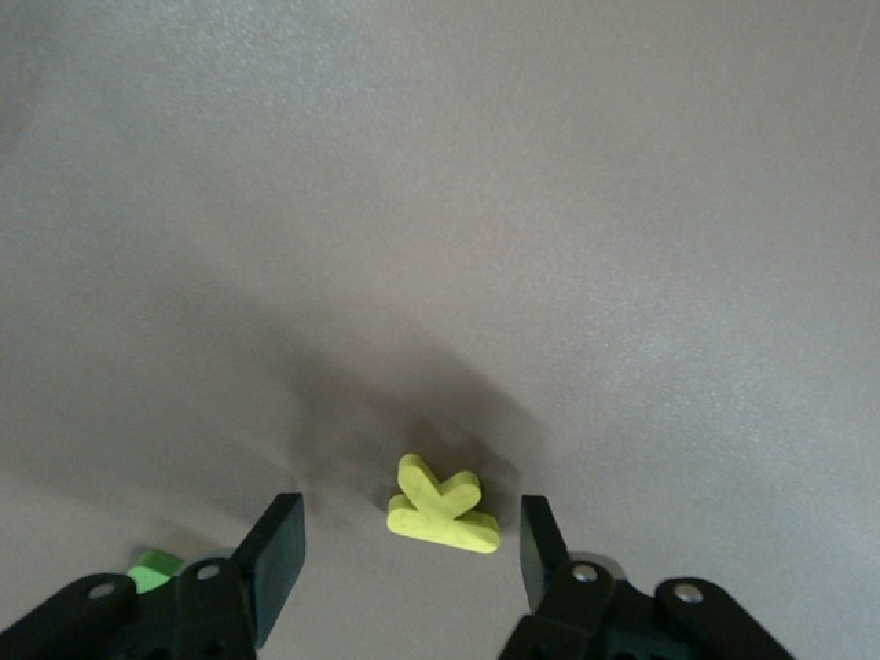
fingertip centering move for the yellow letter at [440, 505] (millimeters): right: 9, then up: 15
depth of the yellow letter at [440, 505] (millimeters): 151
